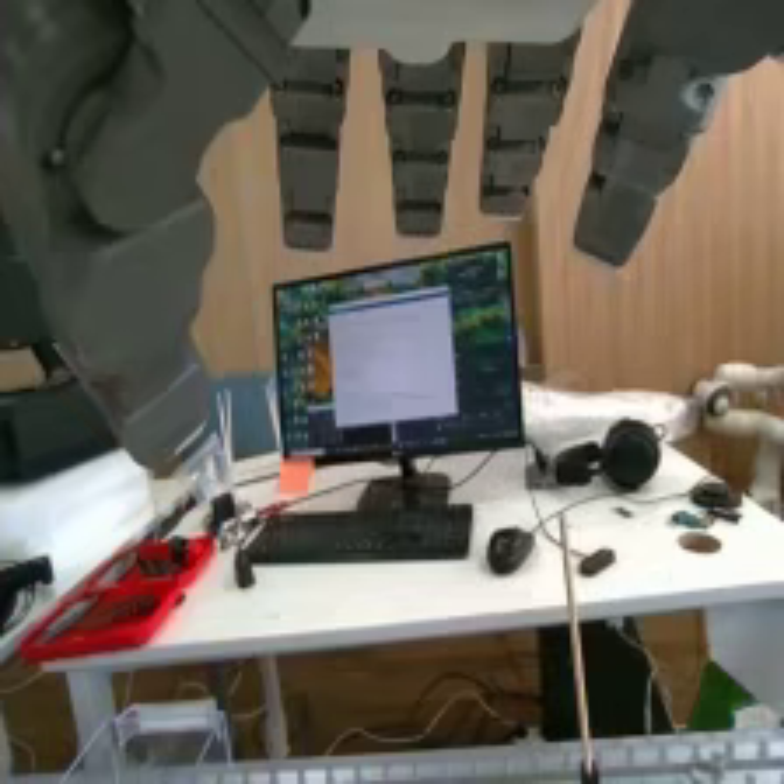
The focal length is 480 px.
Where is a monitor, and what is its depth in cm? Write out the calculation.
Location: (397, 358)
Endpoints: (279, 363), (517, 347)
Size in pixels = sqrt((517 - 279)^2 + (363 - 347)^2) = 239 px
Physical size ≈ 53.4 cm
Distance = focal length * physical size / size in pixels = 480 * 53.4 / 239 = 107.2 cm
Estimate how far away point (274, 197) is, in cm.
269.0
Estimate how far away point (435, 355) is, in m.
1.030
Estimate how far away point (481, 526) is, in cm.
91.6
